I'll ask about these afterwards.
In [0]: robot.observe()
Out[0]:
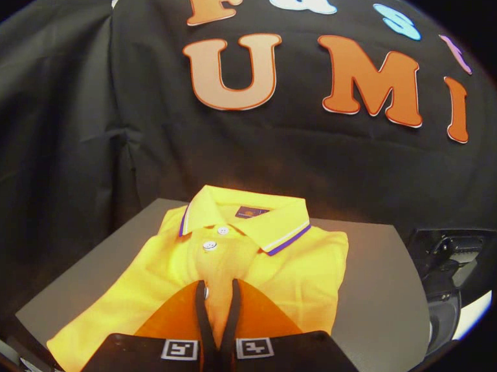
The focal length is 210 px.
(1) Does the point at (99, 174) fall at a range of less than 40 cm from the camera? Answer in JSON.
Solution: {"estimate": false}
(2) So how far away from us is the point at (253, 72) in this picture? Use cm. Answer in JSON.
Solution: {"estimate_cm": 55.2}
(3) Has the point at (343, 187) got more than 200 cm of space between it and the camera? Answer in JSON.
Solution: {"estimate": false}
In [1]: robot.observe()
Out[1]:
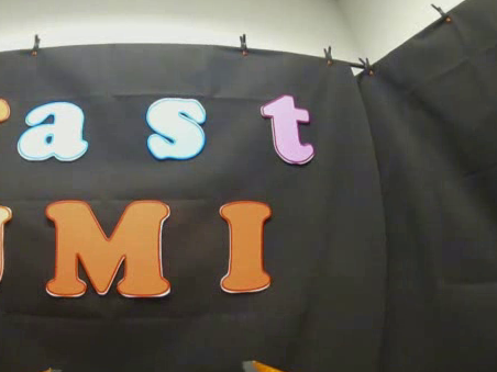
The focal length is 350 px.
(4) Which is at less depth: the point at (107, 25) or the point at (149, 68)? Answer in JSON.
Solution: {"estimate": "point at (149, 68)"}
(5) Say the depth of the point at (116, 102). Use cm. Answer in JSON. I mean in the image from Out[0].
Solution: {"estimate_cm": 60.0}
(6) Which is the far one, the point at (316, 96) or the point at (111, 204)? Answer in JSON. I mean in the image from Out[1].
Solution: {"estimate": "point at (316, 96)"}
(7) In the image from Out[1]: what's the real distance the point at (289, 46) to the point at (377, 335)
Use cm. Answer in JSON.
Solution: {"estimate_cm": 149.0}
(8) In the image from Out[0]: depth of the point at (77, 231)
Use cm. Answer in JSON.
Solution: {"estimate_cm": 52.7}
